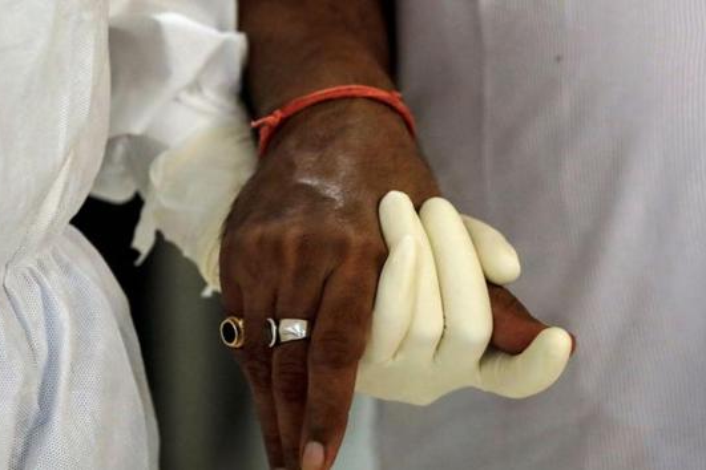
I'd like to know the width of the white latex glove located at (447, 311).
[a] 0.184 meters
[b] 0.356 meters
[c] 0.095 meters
c
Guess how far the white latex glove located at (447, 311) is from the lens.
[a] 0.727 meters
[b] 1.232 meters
a
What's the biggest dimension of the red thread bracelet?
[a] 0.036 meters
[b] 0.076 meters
b
